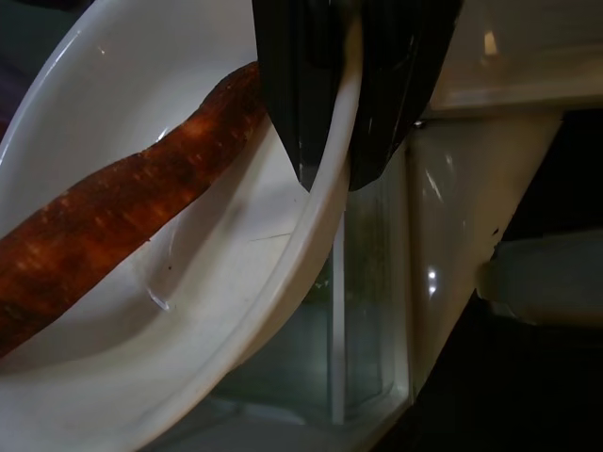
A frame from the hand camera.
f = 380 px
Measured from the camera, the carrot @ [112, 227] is 12 centimetres away.
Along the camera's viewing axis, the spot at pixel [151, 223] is 13 centimetres out.
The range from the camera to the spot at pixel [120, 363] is 13 centimetres.
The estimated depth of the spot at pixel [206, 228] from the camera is 15 centimetres.
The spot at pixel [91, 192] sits 12 centimetres from the camera.
